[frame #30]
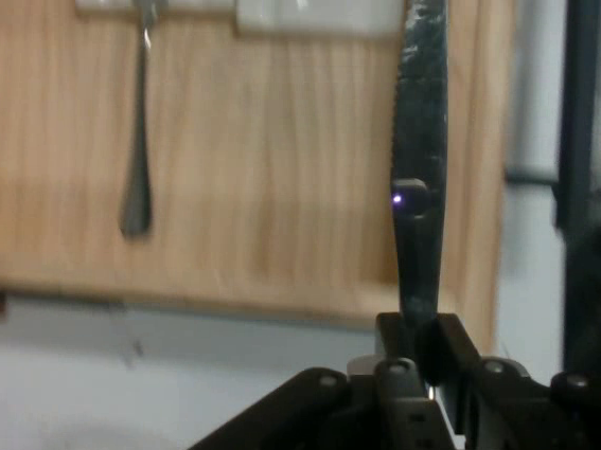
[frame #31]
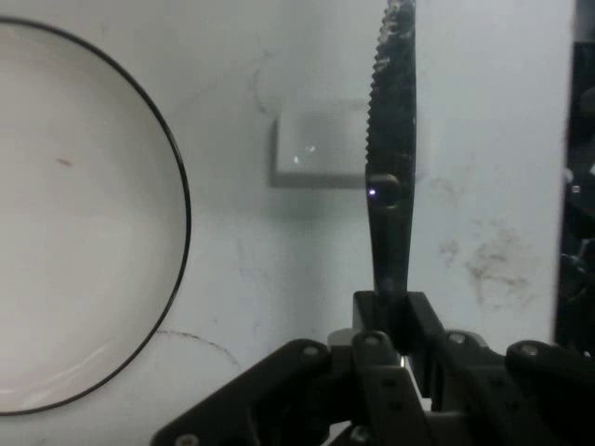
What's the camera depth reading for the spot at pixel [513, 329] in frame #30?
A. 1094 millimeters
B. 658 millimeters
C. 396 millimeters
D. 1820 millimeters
C. 396 millimeters

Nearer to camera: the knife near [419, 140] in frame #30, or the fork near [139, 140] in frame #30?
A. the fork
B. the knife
B. the knife

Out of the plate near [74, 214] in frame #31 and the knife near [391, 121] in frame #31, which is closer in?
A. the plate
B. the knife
B. the knife

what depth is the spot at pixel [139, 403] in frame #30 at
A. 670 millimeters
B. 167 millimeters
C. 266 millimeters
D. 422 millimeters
D. 422 millimeters

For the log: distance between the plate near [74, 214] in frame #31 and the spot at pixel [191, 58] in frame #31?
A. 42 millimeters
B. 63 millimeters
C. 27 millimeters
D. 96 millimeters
D. 96 millimeters

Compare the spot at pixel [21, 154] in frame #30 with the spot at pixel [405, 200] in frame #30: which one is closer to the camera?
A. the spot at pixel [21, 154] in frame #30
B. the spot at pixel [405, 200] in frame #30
B. the spot at pixel [405, 200] in frame #30

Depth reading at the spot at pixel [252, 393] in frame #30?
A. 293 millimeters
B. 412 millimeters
B. 412 millimeters

